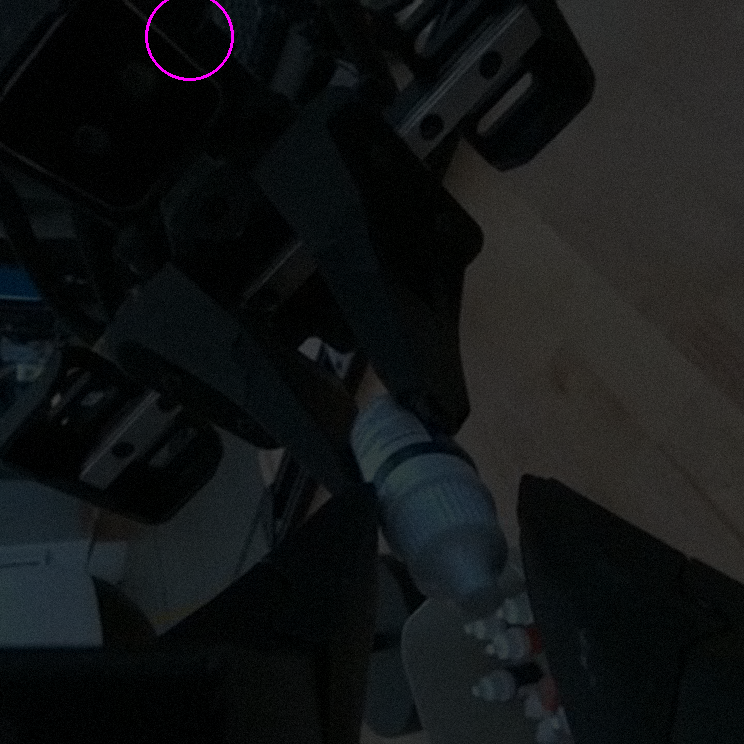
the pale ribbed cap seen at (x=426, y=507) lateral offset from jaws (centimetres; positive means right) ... -0.3
